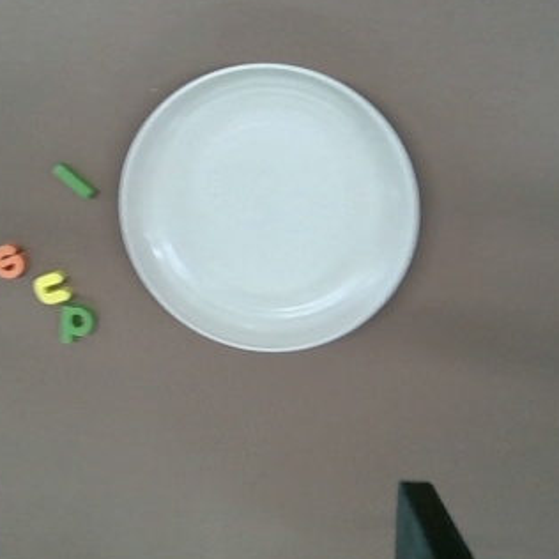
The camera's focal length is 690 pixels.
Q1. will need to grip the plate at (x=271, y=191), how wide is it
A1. Around 199 millimetres across.

